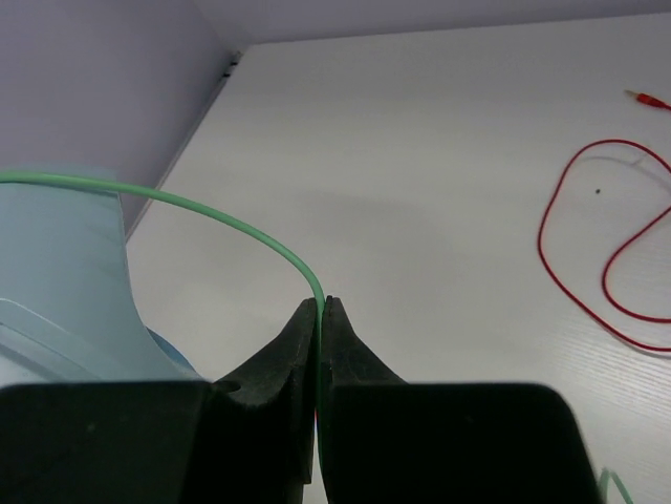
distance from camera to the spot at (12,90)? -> 0.560 meters.
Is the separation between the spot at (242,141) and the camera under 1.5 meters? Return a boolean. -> True
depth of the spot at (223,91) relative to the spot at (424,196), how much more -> 0.282 meters.
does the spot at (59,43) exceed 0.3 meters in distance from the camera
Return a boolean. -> True
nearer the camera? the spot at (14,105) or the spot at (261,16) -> The spot at (14,105).
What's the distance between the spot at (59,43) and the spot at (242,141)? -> 0.290 meters.
